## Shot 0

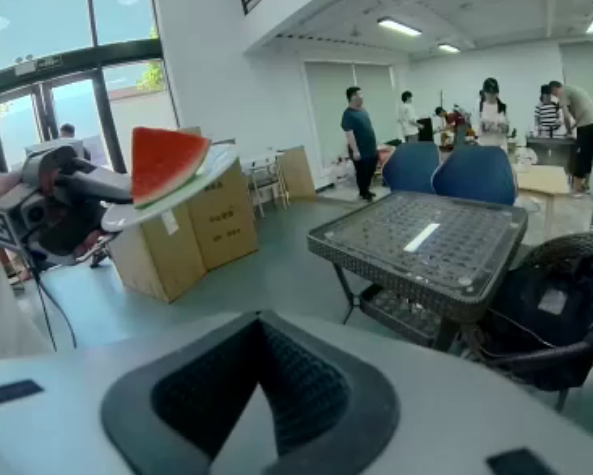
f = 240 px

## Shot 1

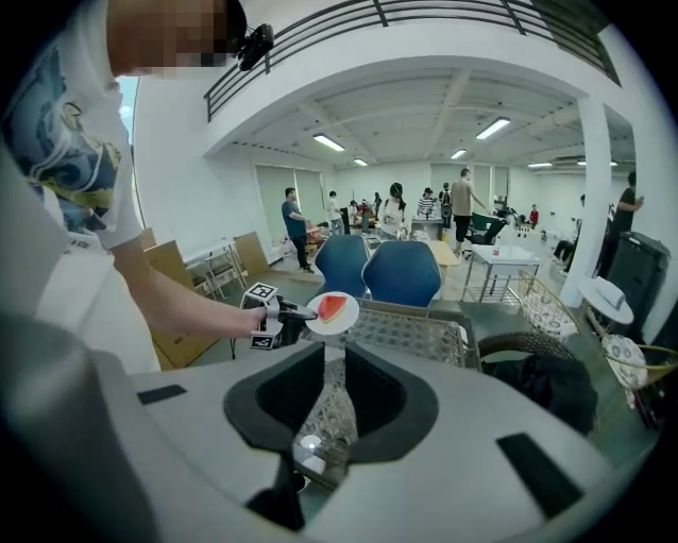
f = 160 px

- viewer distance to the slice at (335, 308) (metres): 0.43
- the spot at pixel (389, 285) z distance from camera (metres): 0.89
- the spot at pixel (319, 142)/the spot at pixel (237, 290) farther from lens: spot at pixel (319, 142)
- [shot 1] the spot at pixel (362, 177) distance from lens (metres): 5.44
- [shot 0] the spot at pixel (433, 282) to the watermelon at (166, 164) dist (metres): 0.58
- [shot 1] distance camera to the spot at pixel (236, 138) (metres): 2.14
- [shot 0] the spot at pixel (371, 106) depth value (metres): 4.98
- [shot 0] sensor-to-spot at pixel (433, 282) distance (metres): 0.54
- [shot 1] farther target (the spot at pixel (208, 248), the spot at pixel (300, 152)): spot at pixel (300, 152)
